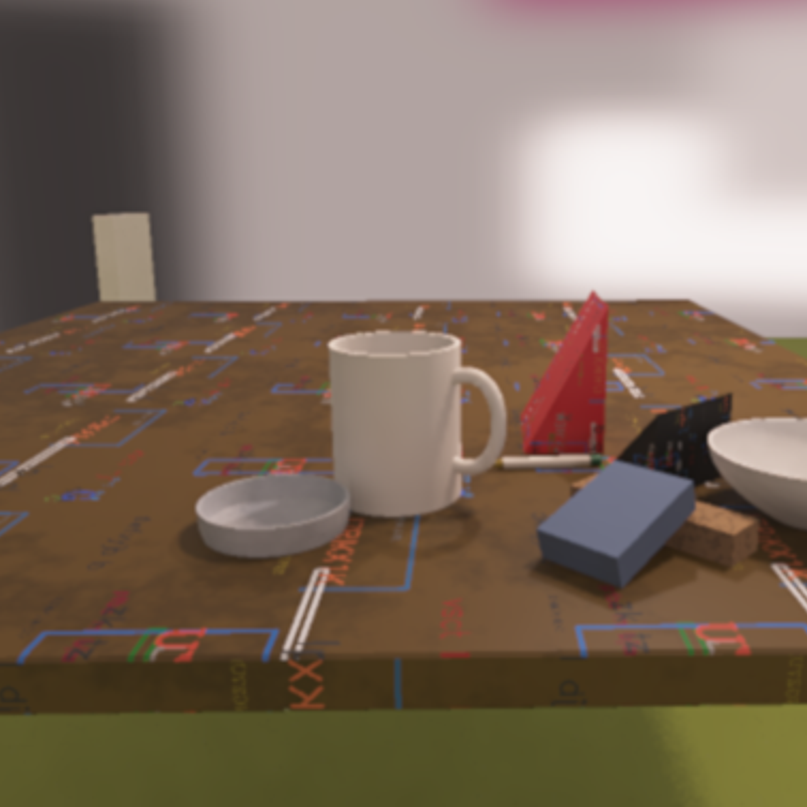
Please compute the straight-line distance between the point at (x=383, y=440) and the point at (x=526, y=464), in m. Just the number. 0.14
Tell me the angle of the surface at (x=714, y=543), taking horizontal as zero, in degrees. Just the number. 89
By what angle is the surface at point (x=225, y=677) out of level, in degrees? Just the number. 90
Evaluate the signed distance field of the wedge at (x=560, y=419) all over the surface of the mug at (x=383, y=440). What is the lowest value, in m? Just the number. 0.08
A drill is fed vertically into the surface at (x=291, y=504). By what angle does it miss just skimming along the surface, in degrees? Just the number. 88
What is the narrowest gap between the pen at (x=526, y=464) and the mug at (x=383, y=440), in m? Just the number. 0.03
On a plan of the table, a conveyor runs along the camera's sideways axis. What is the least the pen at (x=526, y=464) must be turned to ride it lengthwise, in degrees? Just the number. 1
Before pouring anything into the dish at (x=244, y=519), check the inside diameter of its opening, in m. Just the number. 0.09
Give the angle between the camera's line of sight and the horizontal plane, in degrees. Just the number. 15
